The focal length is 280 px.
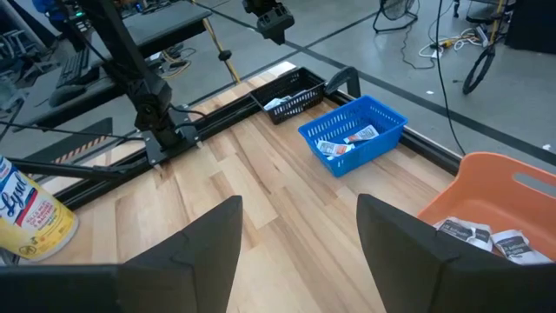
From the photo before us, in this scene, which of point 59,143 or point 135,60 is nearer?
point 135,60

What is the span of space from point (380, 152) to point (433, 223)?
0.509ft

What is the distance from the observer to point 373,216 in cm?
9.0

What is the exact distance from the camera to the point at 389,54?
245.3 centimetres

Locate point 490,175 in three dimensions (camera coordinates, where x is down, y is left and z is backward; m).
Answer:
(0.021, -0.268, -0.347)

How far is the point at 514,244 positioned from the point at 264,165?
1.272 ft

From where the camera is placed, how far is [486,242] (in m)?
0.33

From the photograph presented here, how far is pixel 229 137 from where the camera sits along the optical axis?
25.79 inches

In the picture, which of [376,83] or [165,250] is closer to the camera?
[165,250]

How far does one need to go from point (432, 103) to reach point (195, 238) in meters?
2.08

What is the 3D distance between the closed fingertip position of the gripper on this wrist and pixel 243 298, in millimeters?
320

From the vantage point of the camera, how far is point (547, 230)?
0.32m

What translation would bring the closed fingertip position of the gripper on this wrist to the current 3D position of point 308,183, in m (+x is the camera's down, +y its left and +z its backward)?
(0.024, -0.048, -0.382)

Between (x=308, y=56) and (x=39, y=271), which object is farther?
(x=308, y=56)

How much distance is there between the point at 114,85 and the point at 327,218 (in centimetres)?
93.4

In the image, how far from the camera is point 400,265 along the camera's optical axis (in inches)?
2.99

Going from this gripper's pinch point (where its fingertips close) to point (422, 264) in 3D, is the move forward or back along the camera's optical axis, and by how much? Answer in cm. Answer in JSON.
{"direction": "back", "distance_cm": 4.3}

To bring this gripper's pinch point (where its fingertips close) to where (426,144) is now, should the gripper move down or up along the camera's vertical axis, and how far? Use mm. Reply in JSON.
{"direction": "up", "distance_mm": 41}

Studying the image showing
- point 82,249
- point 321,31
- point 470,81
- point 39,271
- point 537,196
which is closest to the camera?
point 39,271

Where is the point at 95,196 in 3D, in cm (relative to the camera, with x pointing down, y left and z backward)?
(8.4, 40.0, -62.1)

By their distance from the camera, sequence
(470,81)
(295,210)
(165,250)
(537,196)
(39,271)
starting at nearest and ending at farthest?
(39,271) < (165,250) < (537,196) < (295,210) < (470,81)

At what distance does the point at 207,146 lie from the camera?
654mm

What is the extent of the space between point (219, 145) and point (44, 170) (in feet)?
1.12

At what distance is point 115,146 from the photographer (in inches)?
30.17

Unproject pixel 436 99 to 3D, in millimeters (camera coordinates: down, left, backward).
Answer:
(-389, -1065, -1845)

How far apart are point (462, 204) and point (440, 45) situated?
7.978 ft

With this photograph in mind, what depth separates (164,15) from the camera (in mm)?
1175
